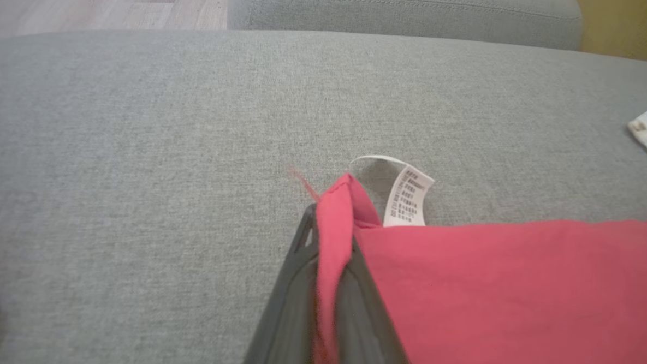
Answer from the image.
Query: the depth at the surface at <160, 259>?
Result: About 4.2 inches from the camera.
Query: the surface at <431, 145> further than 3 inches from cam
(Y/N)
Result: Y
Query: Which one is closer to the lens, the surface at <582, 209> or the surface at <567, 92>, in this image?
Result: The surface at <582, 209> is in front.
